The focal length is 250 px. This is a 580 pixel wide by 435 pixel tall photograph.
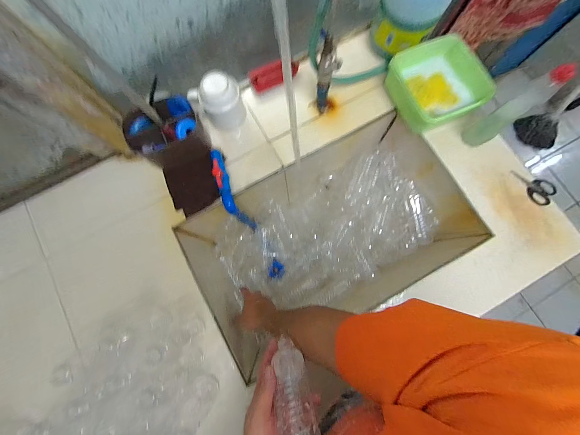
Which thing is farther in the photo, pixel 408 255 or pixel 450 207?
pixel 408 255

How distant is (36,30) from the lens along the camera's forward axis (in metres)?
0.368

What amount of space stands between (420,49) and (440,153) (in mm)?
270

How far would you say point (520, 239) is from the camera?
588 millimetres

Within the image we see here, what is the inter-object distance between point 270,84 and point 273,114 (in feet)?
0.292

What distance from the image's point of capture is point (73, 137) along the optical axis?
54.7 centimetres

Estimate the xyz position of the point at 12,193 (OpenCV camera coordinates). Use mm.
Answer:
(-673, -57, 600)

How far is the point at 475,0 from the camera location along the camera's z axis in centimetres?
85.2

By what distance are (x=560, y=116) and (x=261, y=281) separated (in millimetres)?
2280

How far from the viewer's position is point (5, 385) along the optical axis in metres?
0.626

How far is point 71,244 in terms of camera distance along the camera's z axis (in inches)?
23.23

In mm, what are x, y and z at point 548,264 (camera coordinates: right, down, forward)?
(606, 110, 581)

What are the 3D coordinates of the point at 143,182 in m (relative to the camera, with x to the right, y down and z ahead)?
(-0.376, -0.089, 0.632)

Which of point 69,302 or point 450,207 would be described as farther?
point 450,207

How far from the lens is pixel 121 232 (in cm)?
62.2

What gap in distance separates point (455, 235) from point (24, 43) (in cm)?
93.9

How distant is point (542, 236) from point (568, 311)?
143.3cm

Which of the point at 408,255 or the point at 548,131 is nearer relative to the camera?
the point at 408,255

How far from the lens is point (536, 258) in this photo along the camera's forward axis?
583 mm

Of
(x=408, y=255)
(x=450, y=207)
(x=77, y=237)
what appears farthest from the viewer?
(x=408, y=255)

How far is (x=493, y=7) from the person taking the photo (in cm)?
86.9

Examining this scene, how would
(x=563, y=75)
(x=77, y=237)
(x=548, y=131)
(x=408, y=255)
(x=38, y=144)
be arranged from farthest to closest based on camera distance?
(x=548, y=131) → (x=408, y=255) → (x=77, y=237) → (x=38, y=144) → (x=563, y=75)

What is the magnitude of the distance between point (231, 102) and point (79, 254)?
1.677 feet
